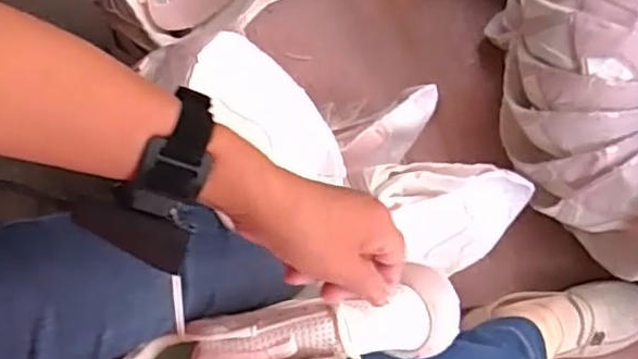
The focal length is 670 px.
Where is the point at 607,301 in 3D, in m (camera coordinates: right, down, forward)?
(0.333, 0.143, 0.830)

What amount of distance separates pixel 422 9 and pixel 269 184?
2.366 feet

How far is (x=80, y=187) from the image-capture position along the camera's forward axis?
1.190 ft

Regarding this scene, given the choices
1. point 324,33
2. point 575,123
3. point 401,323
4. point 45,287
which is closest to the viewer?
point 45,287

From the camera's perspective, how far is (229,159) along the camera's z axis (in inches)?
13.80

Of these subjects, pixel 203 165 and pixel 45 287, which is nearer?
pixel 203 165

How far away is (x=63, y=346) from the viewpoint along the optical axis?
44.2 centimetres

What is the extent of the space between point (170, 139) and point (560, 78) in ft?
1.778

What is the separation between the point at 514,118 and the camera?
84.6cm

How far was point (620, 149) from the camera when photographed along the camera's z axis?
759 mm

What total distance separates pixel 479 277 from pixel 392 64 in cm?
34.0

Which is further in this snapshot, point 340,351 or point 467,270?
point 467,270

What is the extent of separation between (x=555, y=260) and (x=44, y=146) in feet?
2.445

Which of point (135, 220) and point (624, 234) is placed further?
point (624, 234)

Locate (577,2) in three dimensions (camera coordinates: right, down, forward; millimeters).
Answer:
(273, -188, 749)

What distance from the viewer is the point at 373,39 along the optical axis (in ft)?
3.364

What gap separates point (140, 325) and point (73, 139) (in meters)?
0.187

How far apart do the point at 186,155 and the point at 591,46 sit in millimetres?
538

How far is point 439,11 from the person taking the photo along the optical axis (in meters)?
1.007

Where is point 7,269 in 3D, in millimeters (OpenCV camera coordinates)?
(-212, 61, 437)

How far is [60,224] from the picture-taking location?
18.41 inches

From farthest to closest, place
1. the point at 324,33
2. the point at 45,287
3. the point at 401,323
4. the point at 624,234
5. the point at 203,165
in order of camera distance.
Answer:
the point at 324,33 → the point at 624,234 → the point at 401,323 → the point at 45,287 → the point at 203,165

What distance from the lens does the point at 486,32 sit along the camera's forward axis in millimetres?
978
